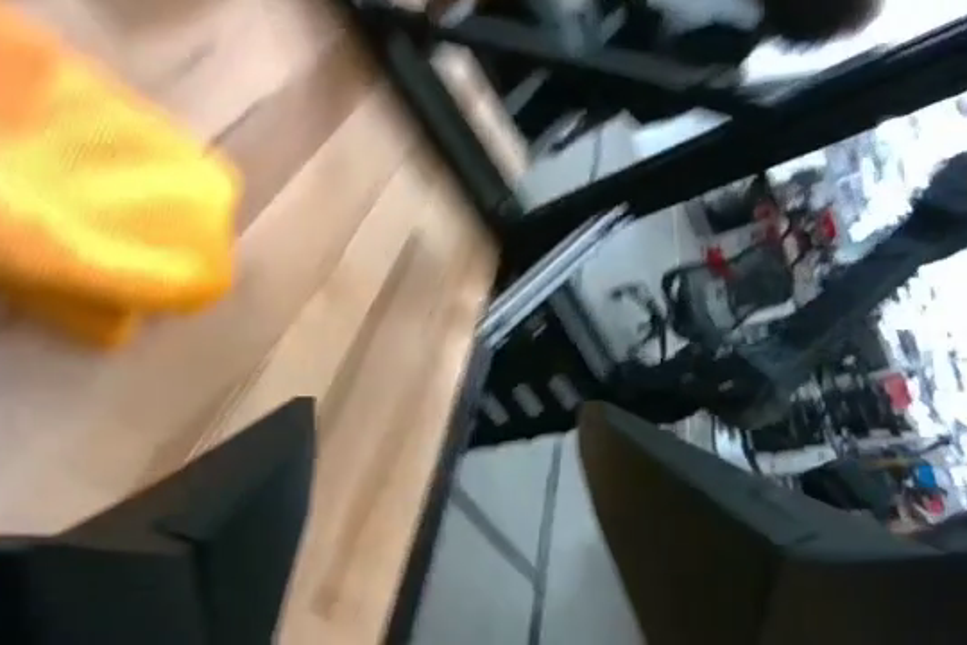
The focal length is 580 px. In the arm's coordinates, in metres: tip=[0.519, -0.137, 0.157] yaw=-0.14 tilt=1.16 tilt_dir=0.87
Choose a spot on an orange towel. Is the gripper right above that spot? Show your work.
Orange towel: pixel (11, 167)
Where the gripper would land: (72, 539)
Offset right in the image ≈ -0.064 m
Offset up in the image ≈ 0.116 m
Image right, in the arm's axes = (cos(yaw), sin(yaw)) = (cos(-0.14), sin(-0.14)) = (0.990, -0.140)
Image up, in the arm's axes = (-sin(yaw), cos(yaw)) = (0.140, 0.990)
Move = offset right × image right + offset up × image up = -0.064 × (0.990, -0.140) + 0.116 × (0.140, 0.990) = (-0.047, 0.124) m
New position = tip + move = (0.519, -0.137) + (-0.047, 0.124) = (0.472, -0.013) m
Length of the move = √((-0.047)² + 0.124²) = 0.133 m
Lined up (within 0.02 m)? 0.133 ≥ 0.02, so no
